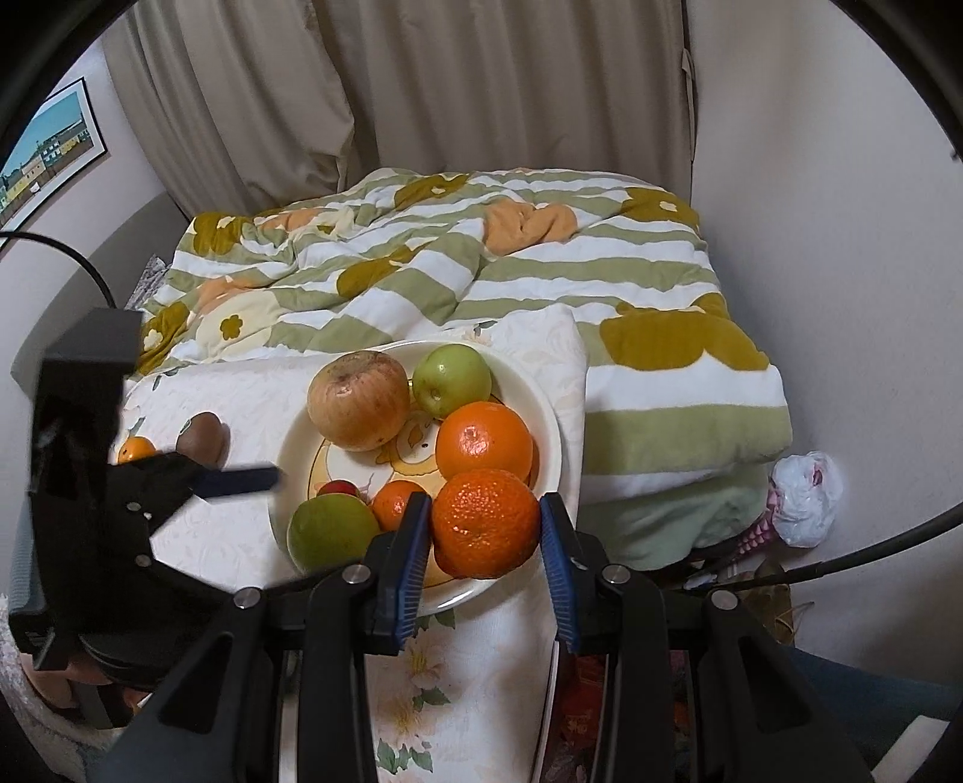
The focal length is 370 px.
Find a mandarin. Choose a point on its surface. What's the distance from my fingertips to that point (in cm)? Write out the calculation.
Where the fingertips would meet: pixel (485, 513), depth ≈ 12.9 cm
Mandarin: pixel (486, 520), depth ≈ 10.7 cm
Forward = object depth - fingertip depth = 10.7 - 12.9 = -2.2 cm
Right of the fingertips ≈ 0.0 cm
Down from the fingertips ≈ -0.4 cm
Straight-line distance = √(forward² + right² + down²) = √((-2.2)² + 0.0² + (-0.4)²) = 2.2 cm
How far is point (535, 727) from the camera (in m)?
0.14
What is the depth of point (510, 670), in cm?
16.7
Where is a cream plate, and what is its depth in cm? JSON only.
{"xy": [309, 461], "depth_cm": 26.1}
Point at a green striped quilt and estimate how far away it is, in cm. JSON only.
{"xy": [389, 259], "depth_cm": 72.0}
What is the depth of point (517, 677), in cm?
16.3
